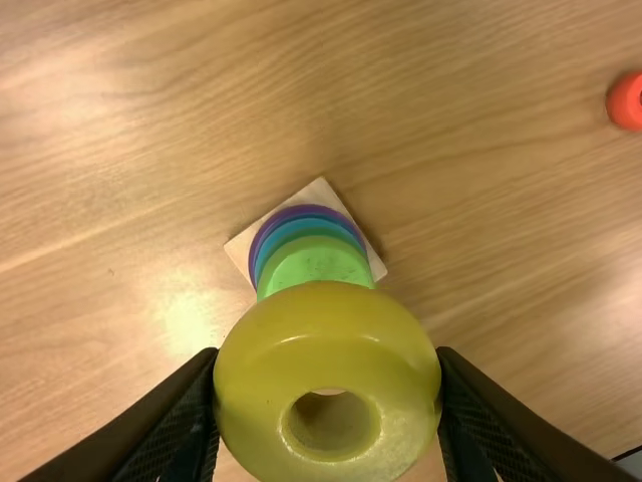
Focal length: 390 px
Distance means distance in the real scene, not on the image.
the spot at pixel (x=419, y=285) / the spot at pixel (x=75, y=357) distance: 26.0 centimeters
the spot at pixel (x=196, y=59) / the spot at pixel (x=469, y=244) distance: 23.9 centimeters
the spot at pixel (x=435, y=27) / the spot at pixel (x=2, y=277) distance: 35.2 centimeters
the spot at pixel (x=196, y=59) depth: 26.4 centimeters
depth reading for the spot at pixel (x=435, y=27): 28.0 centimeters
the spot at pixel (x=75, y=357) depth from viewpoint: 28.1 centimeters
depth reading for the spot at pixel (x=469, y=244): 30.4 centimeters
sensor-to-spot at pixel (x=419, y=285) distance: 30.4 centimeters
